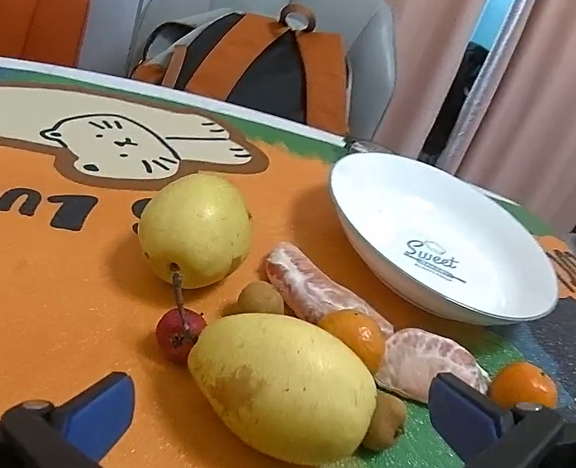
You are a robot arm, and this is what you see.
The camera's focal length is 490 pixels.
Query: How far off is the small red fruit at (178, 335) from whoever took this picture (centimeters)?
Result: about 22.3 cm
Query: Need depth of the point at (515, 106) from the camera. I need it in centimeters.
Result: about 159.7 cm
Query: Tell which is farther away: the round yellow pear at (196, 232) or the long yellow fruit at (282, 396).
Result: the round yellow pear
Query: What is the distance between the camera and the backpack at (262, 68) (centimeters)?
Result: about 74.0 cm
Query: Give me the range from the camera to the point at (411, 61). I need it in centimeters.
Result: about 153.7 cm
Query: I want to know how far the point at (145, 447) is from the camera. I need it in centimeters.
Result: about 19.0 cm
